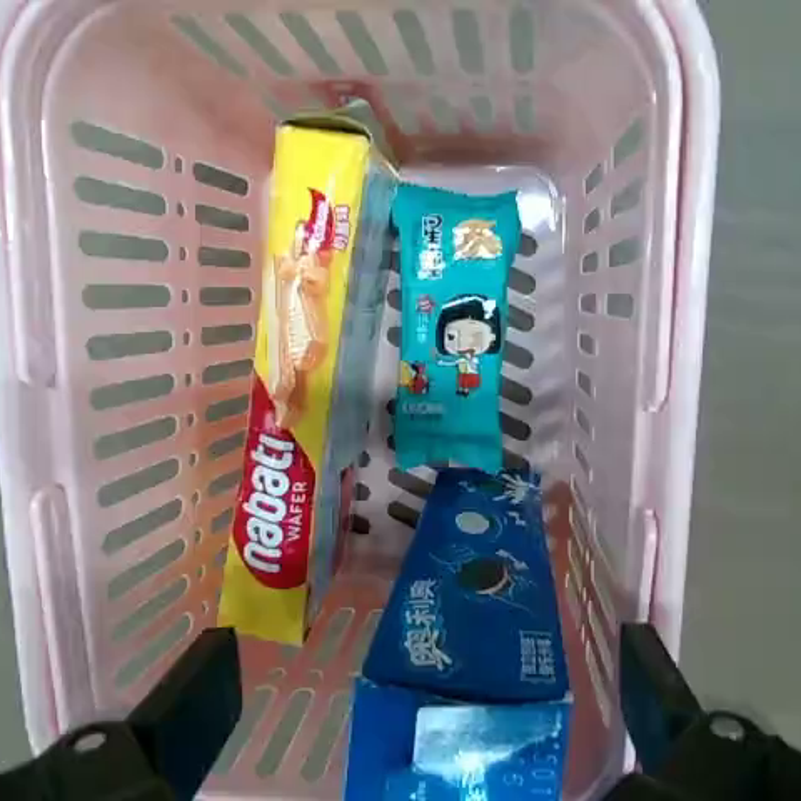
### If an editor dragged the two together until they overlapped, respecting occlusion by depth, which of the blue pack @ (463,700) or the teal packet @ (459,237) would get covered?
the teal packet

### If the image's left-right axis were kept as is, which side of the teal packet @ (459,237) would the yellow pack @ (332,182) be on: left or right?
left

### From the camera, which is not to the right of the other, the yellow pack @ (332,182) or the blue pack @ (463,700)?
the yellow pack

